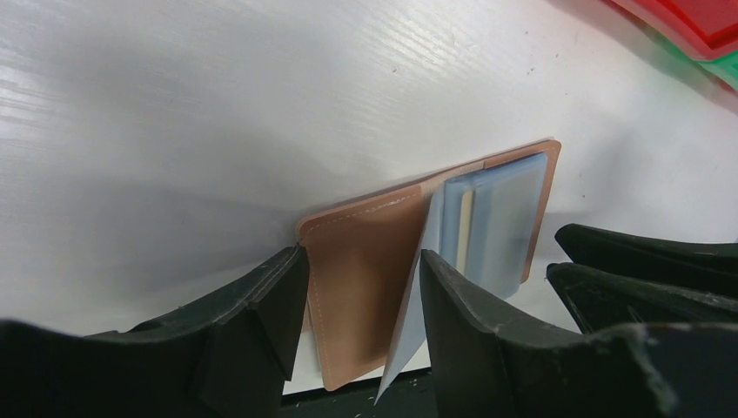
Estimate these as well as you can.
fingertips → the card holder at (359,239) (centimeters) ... 2
